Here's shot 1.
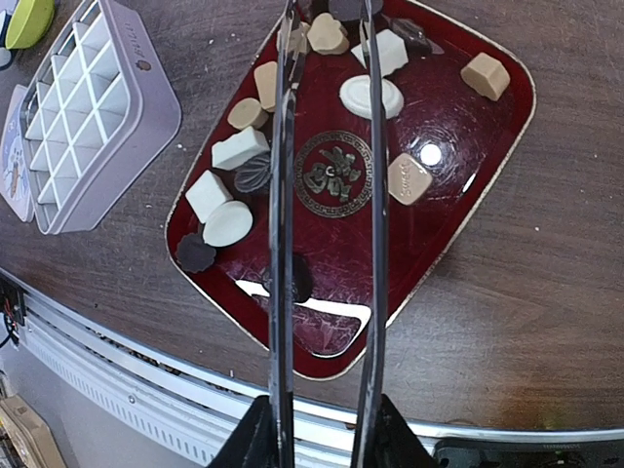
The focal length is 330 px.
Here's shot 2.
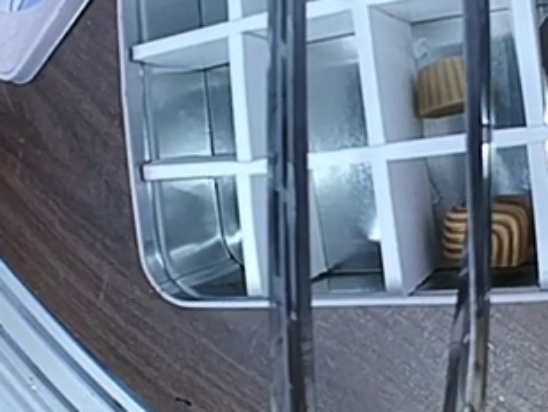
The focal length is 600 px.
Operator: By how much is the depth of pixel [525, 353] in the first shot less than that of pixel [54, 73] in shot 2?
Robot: 13.0 cm
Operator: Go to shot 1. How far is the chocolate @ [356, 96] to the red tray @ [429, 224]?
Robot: Around 8.8 cm
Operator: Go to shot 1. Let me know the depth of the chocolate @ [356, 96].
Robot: Around 18.3 cm
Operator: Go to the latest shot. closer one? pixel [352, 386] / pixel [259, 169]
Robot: Pixel [259, 169]
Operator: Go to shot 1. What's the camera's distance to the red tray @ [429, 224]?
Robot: Around 18.9 cm
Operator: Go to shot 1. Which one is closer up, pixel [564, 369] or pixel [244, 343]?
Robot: Pixel [564, 369]
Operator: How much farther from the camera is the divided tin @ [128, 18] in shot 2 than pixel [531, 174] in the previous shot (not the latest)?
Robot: 3.9 cm
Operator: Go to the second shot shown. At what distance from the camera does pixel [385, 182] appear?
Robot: Around 17.1 cm
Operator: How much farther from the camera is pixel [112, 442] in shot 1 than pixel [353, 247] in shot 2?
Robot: 10.5 cm
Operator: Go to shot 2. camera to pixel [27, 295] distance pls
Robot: Around 33.6 cm
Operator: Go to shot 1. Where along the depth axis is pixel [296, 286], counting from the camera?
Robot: Around 21.4 cm
